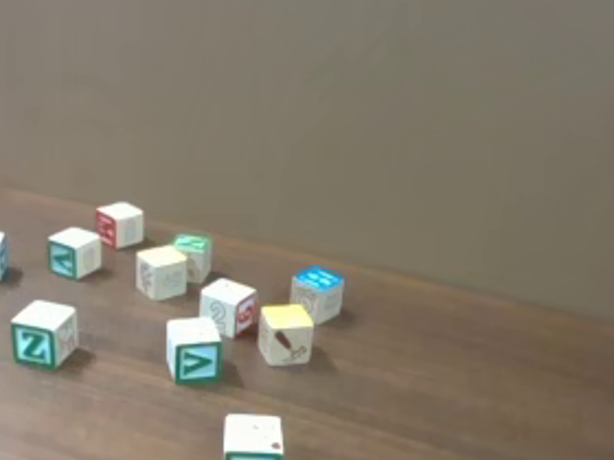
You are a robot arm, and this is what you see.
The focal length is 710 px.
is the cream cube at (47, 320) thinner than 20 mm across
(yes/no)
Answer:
No
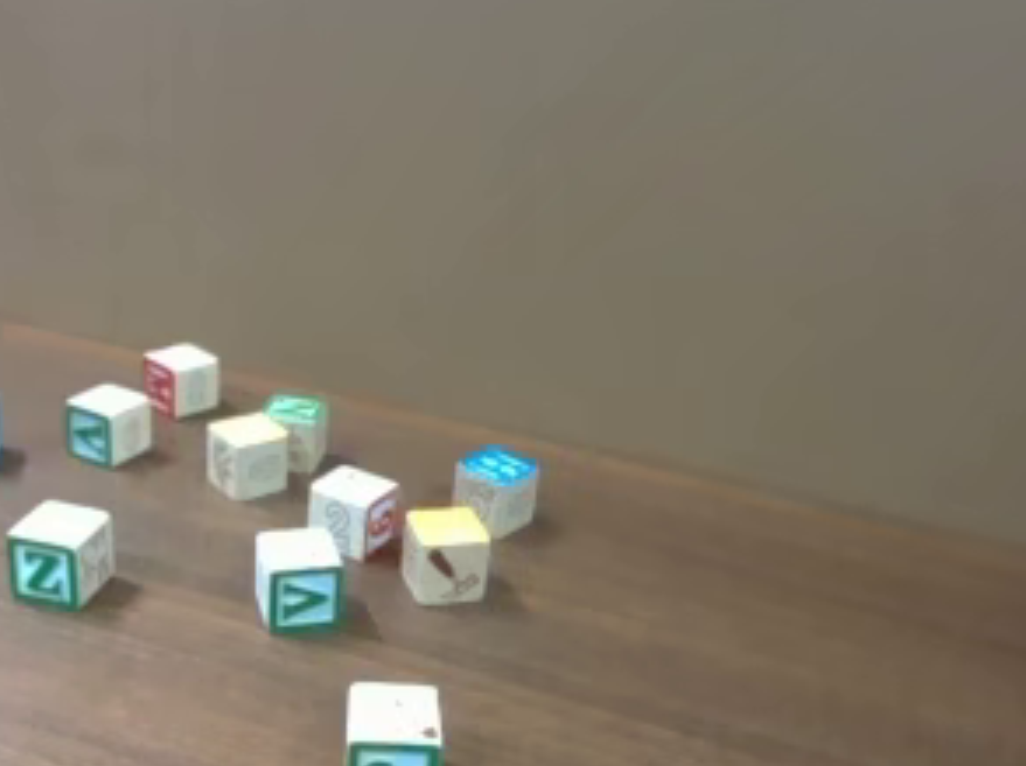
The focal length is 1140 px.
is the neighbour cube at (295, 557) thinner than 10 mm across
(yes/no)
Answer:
No
